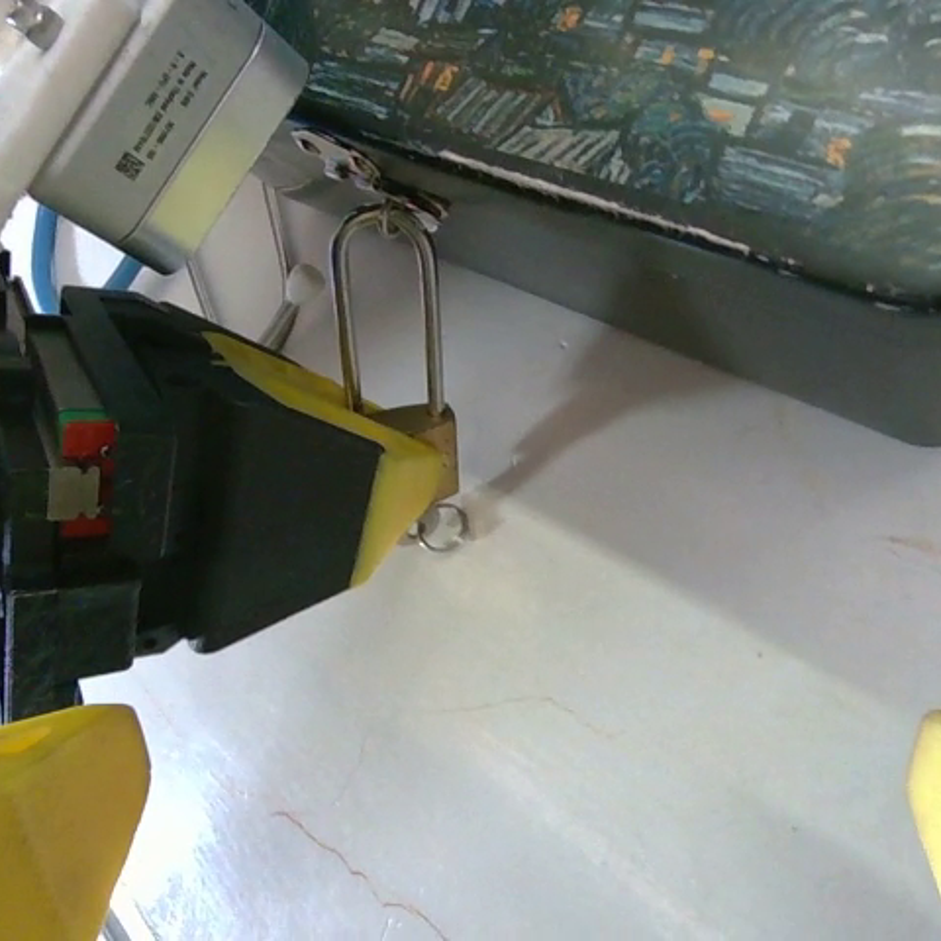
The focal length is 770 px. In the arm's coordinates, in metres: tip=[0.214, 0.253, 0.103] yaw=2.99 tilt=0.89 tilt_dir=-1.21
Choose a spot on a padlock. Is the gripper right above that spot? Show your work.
Padlock: at (428, 420)
Spot straight below the gripper: (739, 722)
Error right in the picture ≈ -0.068 m
Error up in the picture ≈ 0.074 m
Picture right, in the arm's axes = (cos(yaw), sin(yaw)) = (cos(2.99), sin(2.99)) = (-0.989, 0.151)
Picture up, in the arm's axes = (-sin(yaw), cos(yaw)) = (-0.151, -0.989)
Move = error right × picture right + error up × picture up = -0.068 × (-0.989, 0.151) + 0.074 × (-0.151, -0.989) = (0.056, -0.083) m
Goal = tip + move = (0.214, 0.253) + (0.056, -0.083) = (0.270, 0.170) m
Length of the move = √(0.056² + (-0.083)²) = 0.100 m
Lined up (within 0.02 m)? 0.100 ≥ 0.02, so no
